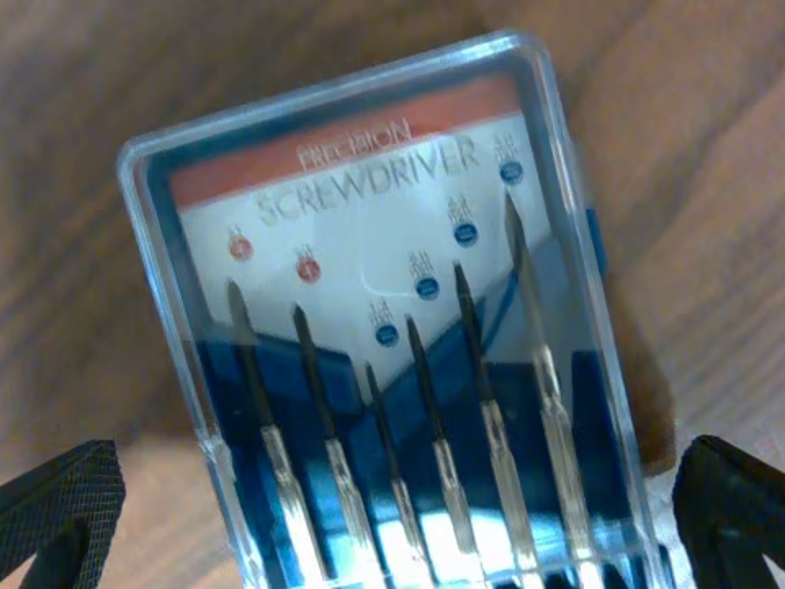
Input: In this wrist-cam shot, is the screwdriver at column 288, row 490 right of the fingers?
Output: no
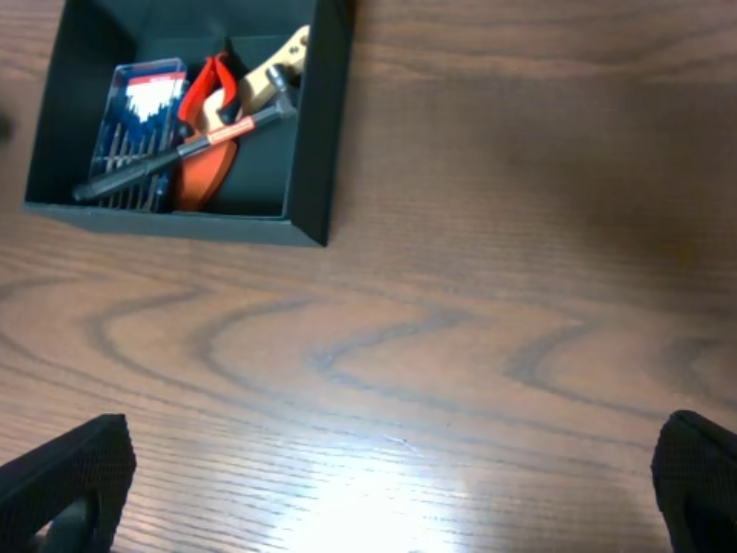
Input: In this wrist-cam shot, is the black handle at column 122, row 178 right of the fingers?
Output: no
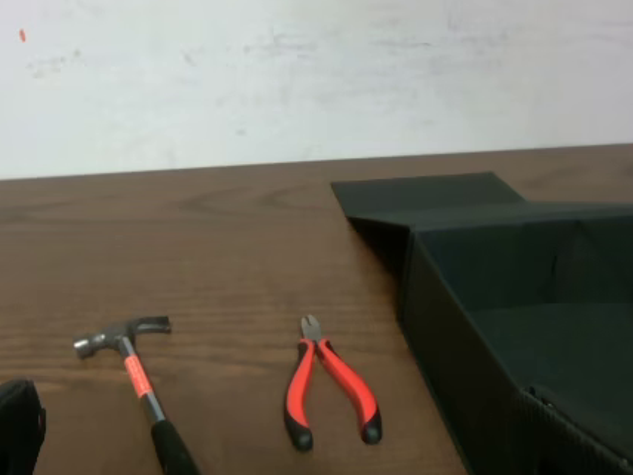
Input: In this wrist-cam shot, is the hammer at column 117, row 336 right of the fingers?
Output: no
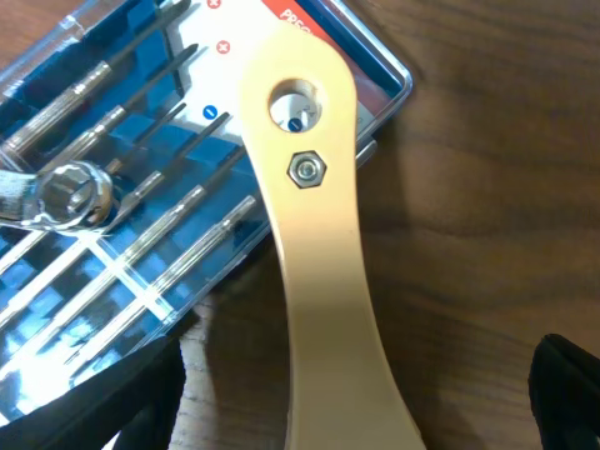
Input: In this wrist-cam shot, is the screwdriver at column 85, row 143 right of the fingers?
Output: no
